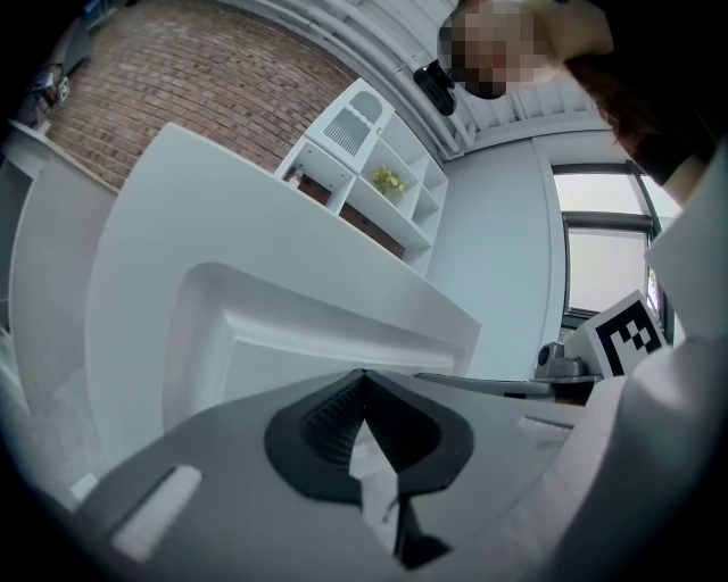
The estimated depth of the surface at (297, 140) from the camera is 31.4 inches.
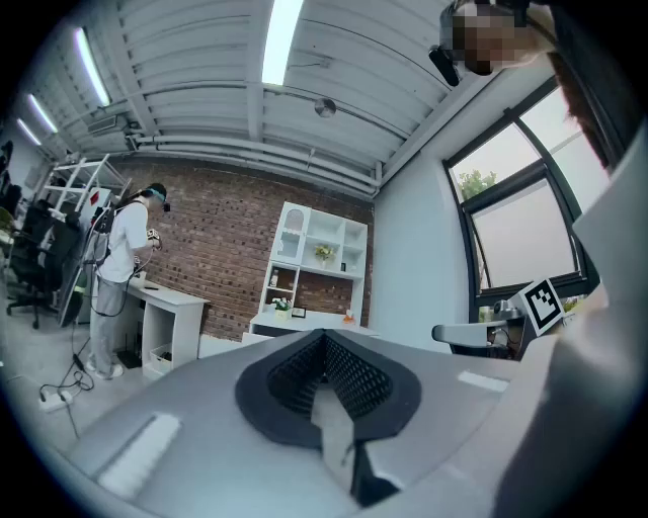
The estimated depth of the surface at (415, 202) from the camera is 60.8 inches.
